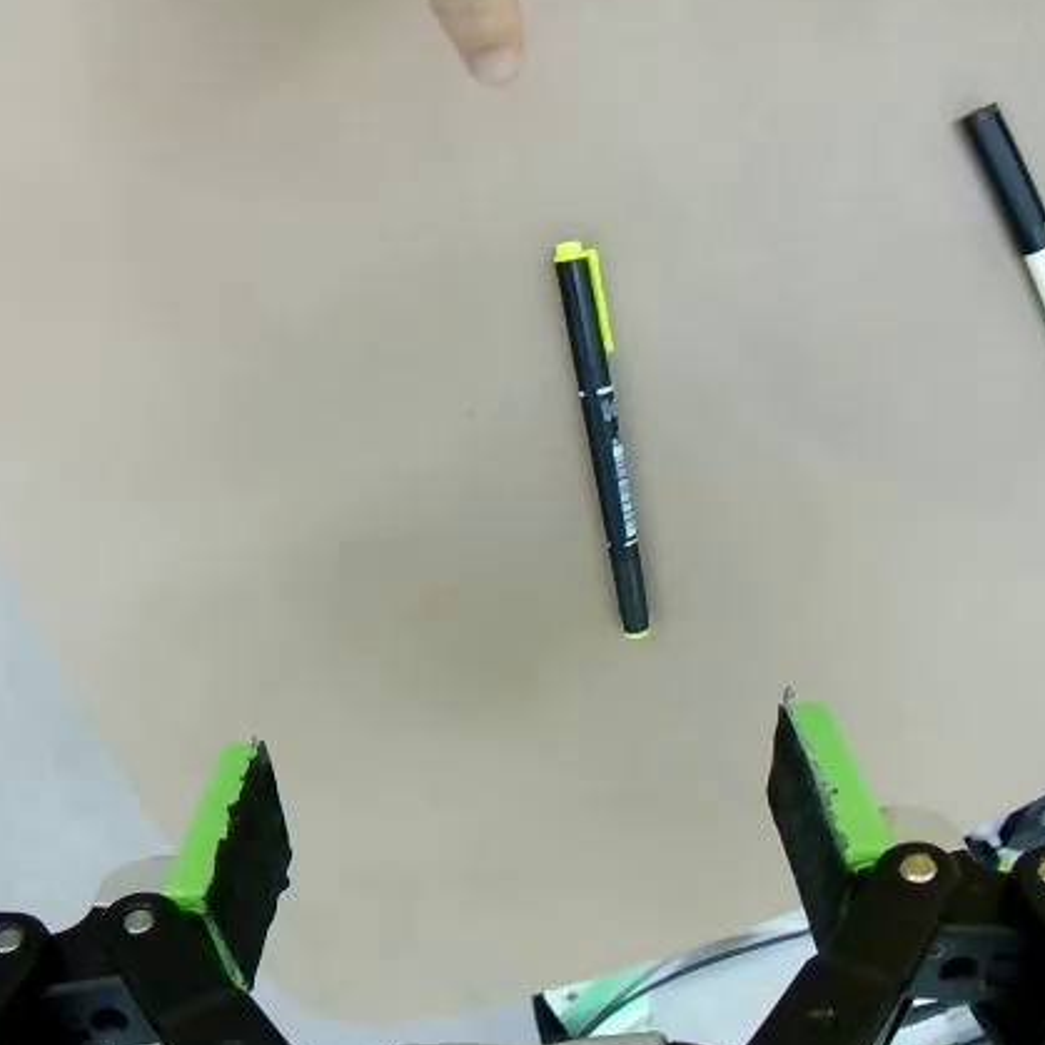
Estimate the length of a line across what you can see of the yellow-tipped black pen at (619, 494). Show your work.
Actual size ≈ 13.2 cm
Edge pixels: (572, 243), (645, 633)
Size in the image = √((645 - 572)² + (633 - 243)²) = 397 px
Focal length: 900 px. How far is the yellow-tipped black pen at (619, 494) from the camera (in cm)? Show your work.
Distance from the camera = focal length · actual size / size in the image = 900 · 13.2 / 397 = 29.9 cm
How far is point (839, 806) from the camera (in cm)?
10.5
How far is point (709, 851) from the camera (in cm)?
32.5
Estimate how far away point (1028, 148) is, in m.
0.25
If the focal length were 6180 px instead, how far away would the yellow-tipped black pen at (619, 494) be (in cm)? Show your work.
Distance from the camera = focal length · actual size / size in the image = 6180 · 13.2 / 397 = 205.5 cm
